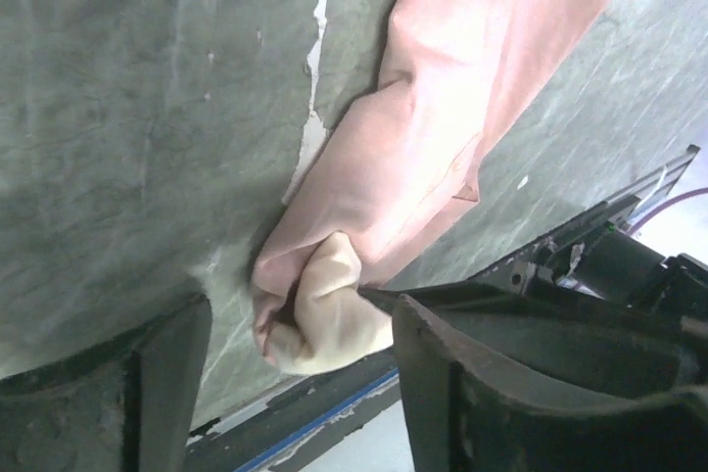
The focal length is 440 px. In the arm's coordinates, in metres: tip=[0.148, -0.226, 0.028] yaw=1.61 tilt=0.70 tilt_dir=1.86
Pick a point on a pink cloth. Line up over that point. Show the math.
Pink cloth: pixel (475, 53)
Going straight down, the gripper lands at: (275, 277)
Offset right in the image ≈ 0.081 m
Offset up in the image ≈ 0.063 m
Image right, in the arm's axes = (cos(yaw), sin(yaw)) = (cos(1.61), sin(1.61)) = (-0.039, 0.999)
Image up, in the arm's axes = (-sin(yaw), cos(yaw)) = (-0.999, -0.039)
Move = offset right * image right + offset up * image up = 0.081 * (-0.039, 0.999) + 0.063 * (-0.999, -0.039) = (-0.066, 0.078) m
Target = tip + move = (0.148, -0.226) + (-0.066, 0.078) = (0.082, -0.148) m
Length of the move = sqrt((-0.066)^2 + 0.078^2) = 0.102 m
Already lined up (within 0.02 m)? 0.102 >= 0.02, so no
